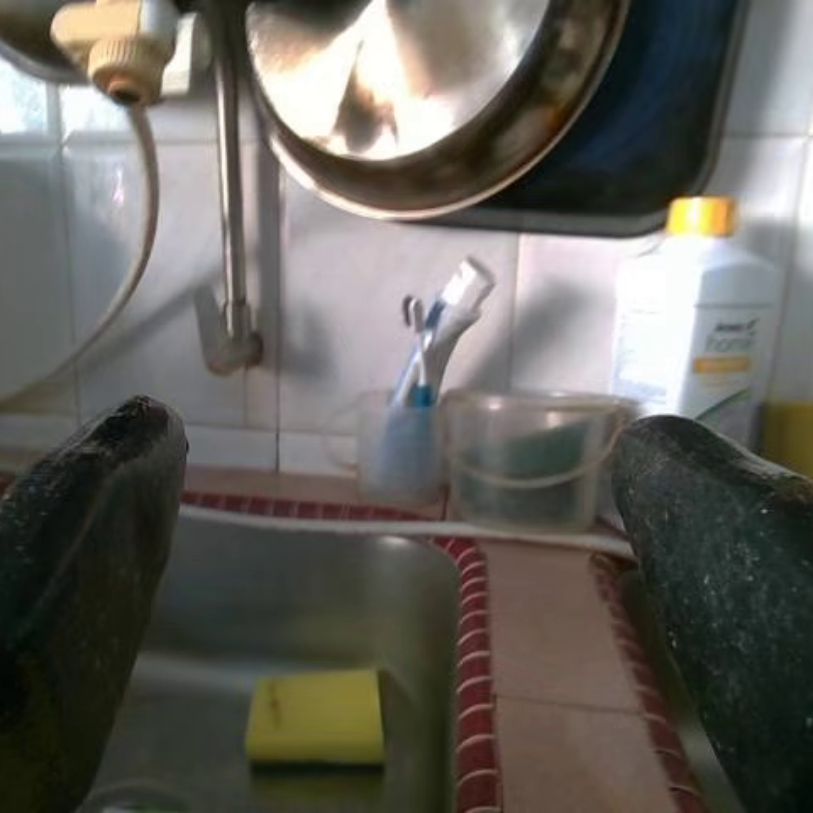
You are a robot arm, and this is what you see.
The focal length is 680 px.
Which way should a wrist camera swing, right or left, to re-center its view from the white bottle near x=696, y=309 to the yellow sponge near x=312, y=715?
left

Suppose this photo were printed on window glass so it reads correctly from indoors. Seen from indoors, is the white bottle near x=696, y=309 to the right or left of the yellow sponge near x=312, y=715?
right

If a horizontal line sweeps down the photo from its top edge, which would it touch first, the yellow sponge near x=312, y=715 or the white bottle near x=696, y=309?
the white bottle

